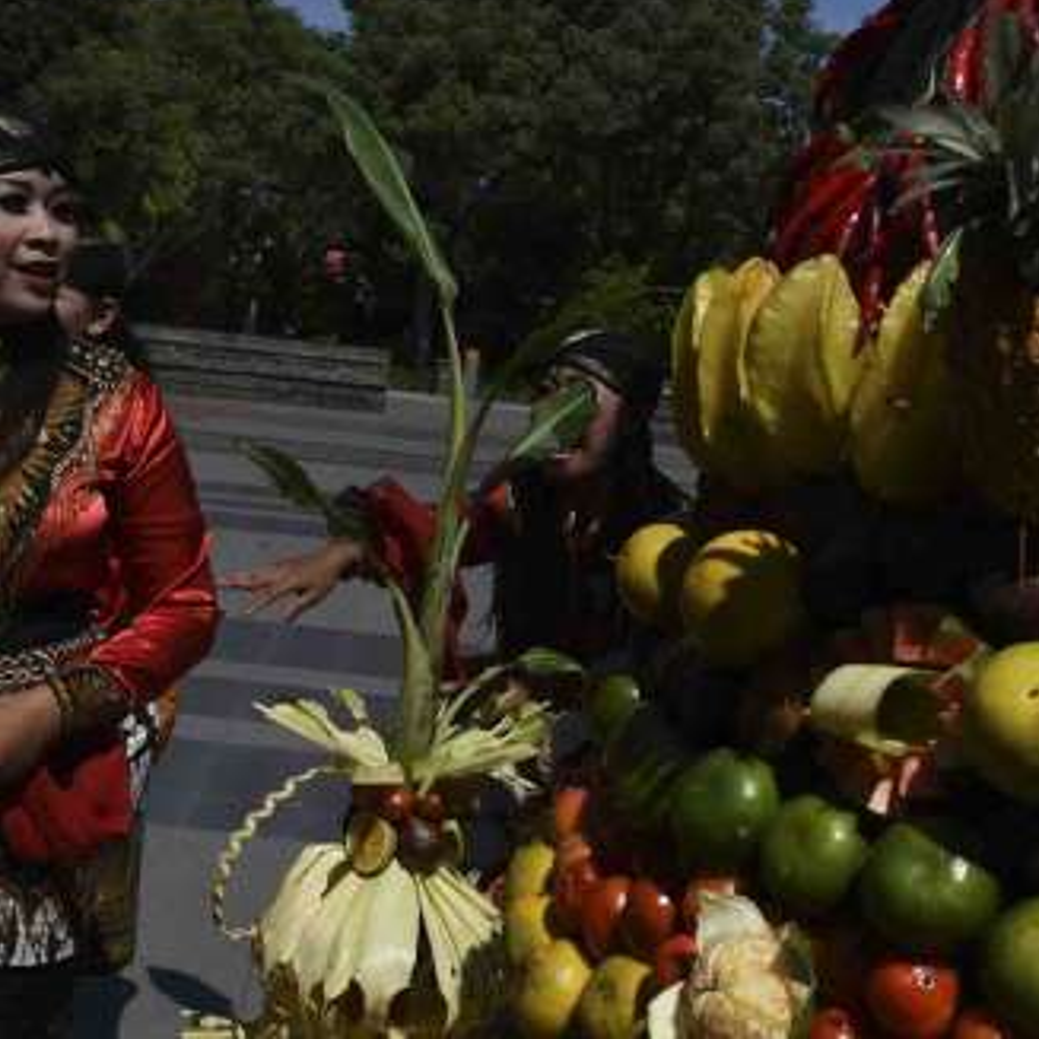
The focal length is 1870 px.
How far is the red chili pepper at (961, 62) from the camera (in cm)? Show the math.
Edges: (972, 22), (963, 101)
Physical size ≈ 9.1 cm
Size in the image = √((972 − 963)² + (101 − 22)²) = 80 px
Depth = focal length × physical size ÷ size in the image = 1870 × 9.1 ÷ 80 = 212.7 cm
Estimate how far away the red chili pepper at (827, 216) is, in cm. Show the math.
Edges: (847, 169), (794, 264)
Physical size ≈ 13.8 cm
Size in the image = √((847 − 794)² + (264 − 169)²) = 109 px
Depth = focal length × physical size ÷ size in the image = 1870 × 13.8 ÷ 109 = 236.8 cm
